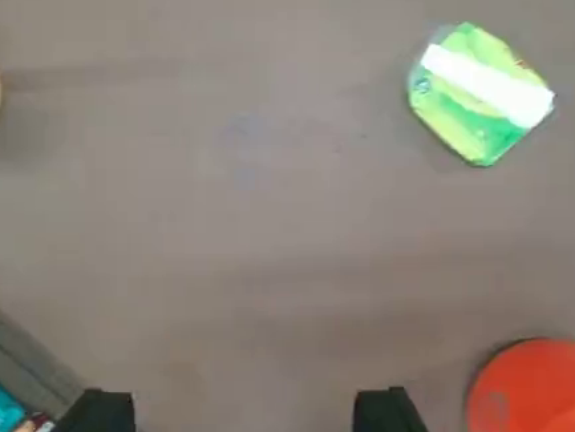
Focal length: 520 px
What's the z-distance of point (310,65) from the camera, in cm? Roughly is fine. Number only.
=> 60
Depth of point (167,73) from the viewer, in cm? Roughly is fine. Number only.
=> 62
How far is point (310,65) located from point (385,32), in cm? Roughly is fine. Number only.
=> 9
